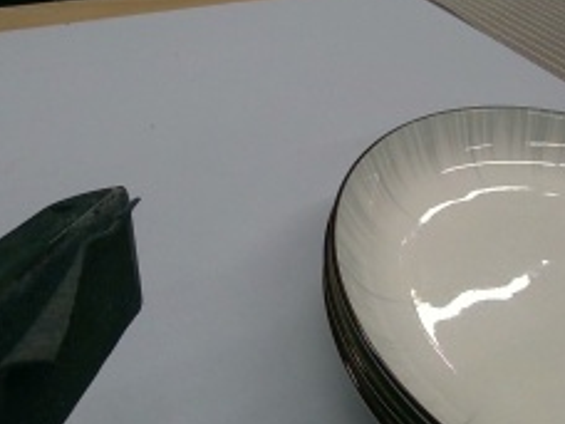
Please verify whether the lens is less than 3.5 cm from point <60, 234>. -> Nope
